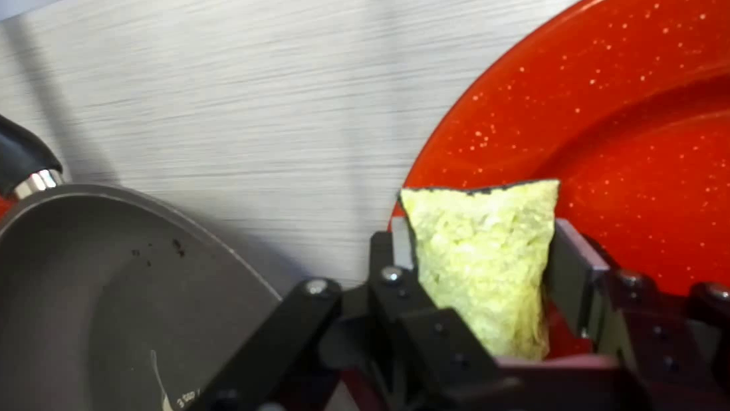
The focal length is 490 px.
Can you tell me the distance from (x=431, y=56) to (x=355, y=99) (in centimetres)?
3.9

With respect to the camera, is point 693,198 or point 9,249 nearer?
point 693,198

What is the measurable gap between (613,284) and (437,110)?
3.96 inches

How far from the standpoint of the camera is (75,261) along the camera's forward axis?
0.297m

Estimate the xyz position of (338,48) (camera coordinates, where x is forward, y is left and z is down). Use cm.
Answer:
(21.2, 1.1, -6.9)

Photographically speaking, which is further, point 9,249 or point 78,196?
point 9,249

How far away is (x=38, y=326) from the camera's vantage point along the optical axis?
30.8cm

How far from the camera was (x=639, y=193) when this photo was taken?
15.6cm

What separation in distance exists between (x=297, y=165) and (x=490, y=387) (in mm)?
171

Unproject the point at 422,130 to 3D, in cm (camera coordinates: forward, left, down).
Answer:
(20.0, -2.4, -3.1)

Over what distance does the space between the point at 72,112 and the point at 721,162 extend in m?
0.339

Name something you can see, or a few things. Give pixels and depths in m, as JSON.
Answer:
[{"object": "glossy red plate", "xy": [665, 182], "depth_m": 0.152}, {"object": "yellow-green sponge", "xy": [483, 281], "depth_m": 0.150}]

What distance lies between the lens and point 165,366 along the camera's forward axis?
31.5 centimetres

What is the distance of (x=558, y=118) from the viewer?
0.147 m

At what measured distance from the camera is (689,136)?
0.145 metres

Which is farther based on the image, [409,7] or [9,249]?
[9,249]

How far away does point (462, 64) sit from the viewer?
18.7cm

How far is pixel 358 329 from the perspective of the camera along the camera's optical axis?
0.387 ft
